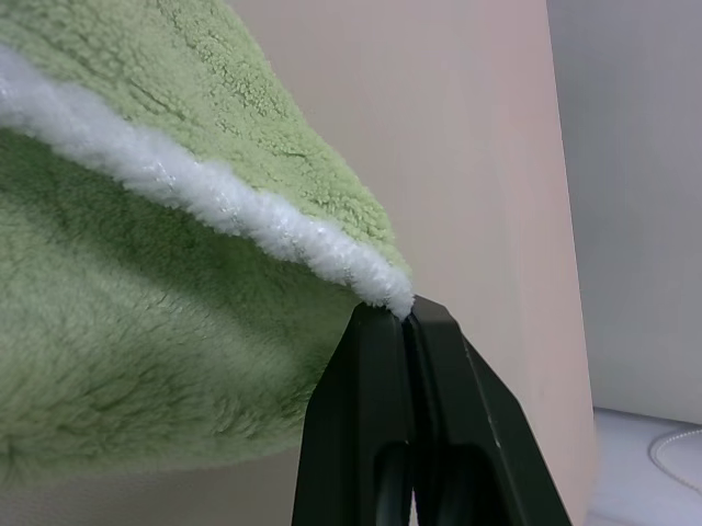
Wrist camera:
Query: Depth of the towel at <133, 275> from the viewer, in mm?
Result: 75 mm.
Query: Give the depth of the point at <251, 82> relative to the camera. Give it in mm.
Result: 93 mm.
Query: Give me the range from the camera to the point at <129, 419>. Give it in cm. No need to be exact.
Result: 7 cm.
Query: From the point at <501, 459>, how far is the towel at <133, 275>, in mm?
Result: 65 mm.
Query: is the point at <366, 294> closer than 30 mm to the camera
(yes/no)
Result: No.
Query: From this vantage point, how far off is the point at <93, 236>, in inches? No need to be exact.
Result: 3 in.
